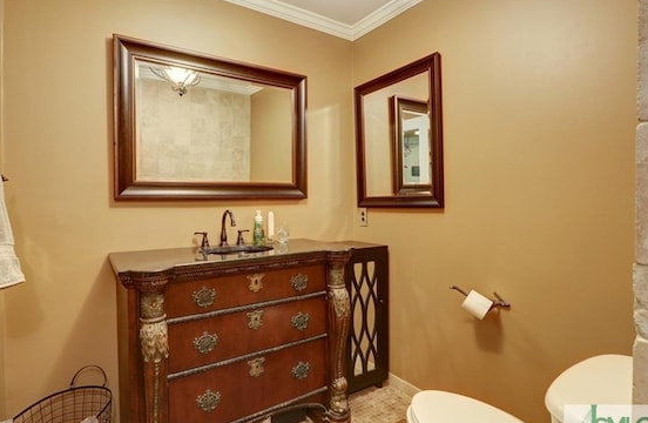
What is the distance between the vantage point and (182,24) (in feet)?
6.74

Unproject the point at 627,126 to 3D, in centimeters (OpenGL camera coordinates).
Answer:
(116, 33, -143)

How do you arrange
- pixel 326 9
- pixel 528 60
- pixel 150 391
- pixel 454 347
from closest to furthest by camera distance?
pixel 150 391 < pixel 528 60 < pixel 454 347 < pixel 326 9

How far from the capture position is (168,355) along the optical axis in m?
1.49

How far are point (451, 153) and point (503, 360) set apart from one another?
1121mm

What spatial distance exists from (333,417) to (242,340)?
725 mm

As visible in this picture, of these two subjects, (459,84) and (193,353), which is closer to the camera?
(193,353)

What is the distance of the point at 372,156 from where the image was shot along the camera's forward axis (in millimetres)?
2620

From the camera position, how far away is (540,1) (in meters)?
1.68

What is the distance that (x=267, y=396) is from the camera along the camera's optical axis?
5.84 feet

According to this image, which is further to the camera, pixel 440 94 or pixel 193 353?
pixel 440 94

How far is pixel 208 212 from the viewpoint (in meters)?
2.16

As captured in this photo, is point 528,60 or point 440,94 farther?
point 440,94

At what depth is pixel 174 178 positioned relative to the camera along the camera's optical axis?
202 cm

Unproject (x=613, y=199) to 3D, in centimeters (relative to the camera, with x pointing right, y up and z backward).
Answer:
(115, 5, -148)

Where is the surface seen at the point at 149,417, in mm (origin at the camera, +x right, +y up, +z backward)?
(-715, -844, -1438)

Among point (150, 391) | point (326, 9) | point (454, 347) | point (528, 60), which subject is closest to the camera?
point (150, 391)

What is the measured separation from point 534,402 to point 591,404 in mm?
999

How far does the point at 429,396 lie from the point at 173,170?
1722 millimetres

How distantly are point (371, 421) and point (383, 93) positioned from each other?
2081 mm

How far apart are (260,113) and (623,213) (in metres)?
1.93

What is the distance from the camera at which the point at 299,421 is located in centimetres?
207

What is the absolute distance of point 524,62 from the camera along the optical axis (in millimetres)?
1747
